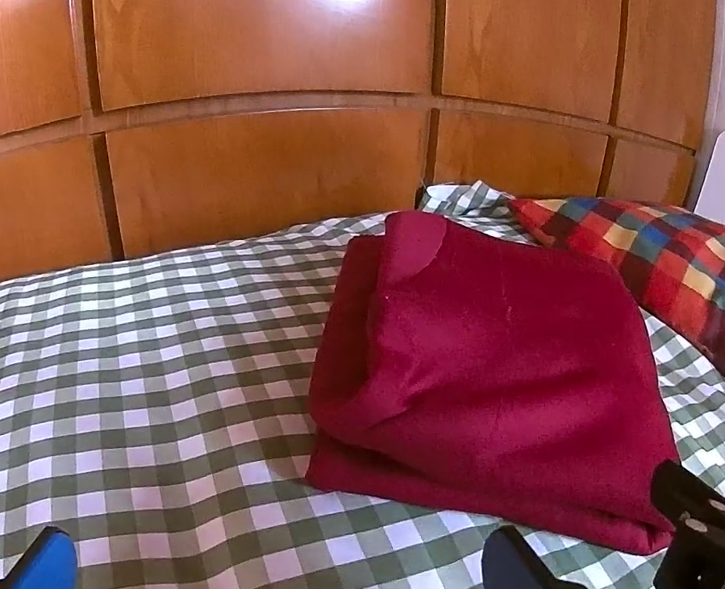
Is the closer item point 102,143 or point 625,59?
point 102,143

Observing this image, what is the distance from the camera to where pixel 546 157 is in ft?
2.362

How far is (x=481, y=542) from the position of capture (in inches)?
8.38

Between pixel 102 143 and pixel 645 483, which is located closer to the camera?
pixel 645 483

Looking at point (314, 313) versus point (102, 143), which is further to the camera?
point (102, 143)

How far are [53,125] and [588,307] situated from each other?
0.490m

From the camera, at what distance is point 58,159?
421mm

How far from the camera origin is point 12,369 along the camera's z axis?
28.2 cm

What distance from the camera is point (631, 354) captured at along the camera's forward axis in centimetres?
27.7

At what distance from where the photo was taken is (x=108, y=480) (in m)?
0.219

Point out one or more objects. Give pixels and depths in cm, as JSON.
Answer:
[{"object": "checked bed cover", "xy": [133, 421], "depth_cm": 26.0}, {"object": "folded dark red garment", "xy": [495, 371], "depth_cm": 24.3}, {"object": "wooden wall panels", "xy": [116, 55], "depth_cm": 40.5}]

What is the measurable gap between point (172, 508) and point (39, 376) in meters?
0.149

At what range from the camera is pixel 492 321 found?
275mm

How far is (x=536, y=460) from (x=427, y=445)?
0.053 m

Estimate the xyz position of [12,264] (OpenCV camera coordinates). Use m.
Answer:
(-0.368, -0.050, 0.437)

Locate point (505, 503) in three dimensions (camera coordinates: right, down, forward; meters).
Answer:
(0.072, 0.096, 0.217)

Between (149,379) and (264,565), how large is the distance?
0.156 metres

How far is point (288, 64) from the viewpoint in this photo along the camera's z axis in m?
0.492
